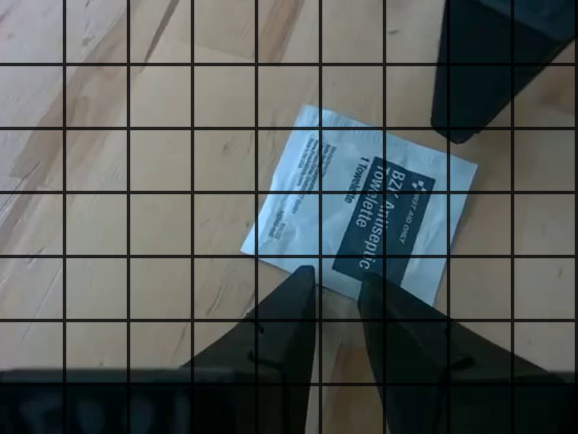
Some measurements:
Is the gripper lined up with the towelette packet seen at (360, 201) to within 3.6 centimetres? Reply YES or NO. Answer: YES
